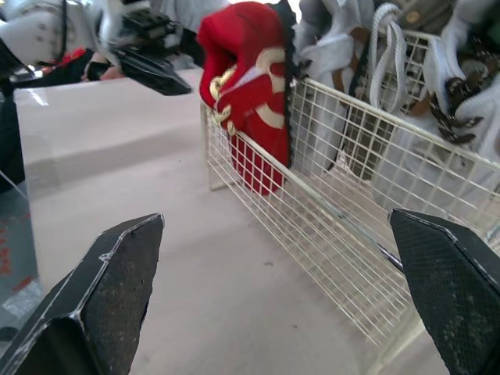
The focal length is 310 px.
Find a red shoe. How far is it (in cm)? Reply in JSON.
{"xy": [242, 38], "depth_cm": 21.4}
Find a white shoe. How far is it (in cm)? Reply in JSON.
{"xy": [332, 58], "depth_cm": 23.3}
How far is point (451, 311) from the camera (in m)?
0.070
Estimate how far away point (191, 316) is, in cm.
23.5
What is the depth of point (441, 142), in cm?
17.4
